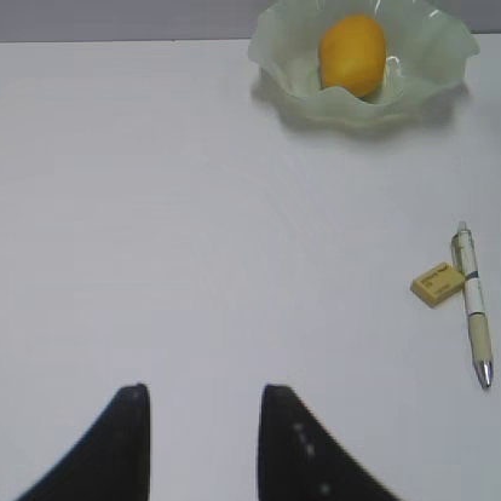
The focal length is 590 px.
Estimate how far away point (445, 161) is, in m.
0.530
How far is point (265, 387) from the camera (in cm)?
38.1
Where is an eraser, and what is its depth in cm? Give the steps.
Pixel: (438, 283)
Edge pixels: (419, 296), (457, 271)
Span in the image = √((457 − 419)² + (296 − 271)²) = 45 px
True span ≈ 3.4 cm
Distance from the camera = focal length × true span / span in the image = 590 × 3.4 / 45 = 44.6 cm
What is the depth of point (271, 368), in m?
0.397
